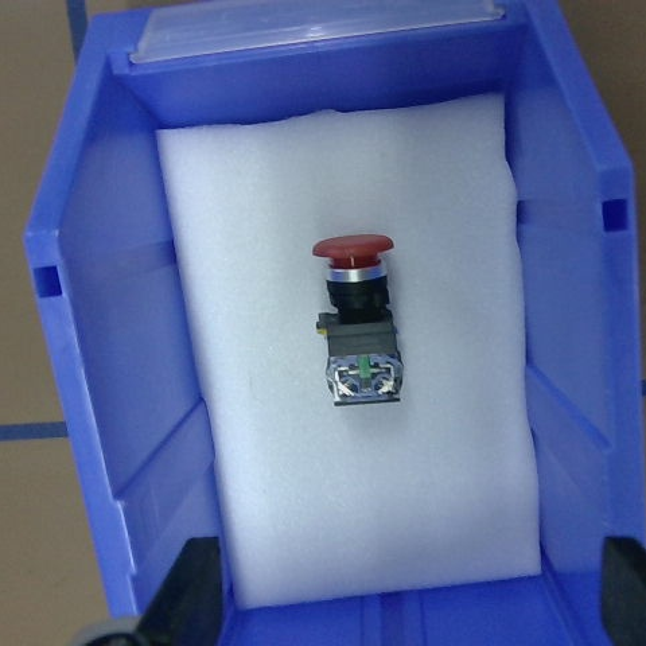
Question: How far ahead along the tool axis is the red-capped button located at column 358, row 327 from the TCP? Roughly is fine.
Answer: That'd be 0.13 metres.

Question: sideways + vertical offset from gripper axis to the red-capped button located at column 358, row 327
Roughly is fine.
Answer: Correction is 0.02 metres left and 0.04 metres up.

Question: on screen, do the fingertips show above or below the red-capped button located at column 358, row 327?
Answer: In the frame, the fingertips are below the red-capped button located at column 358, row 327.

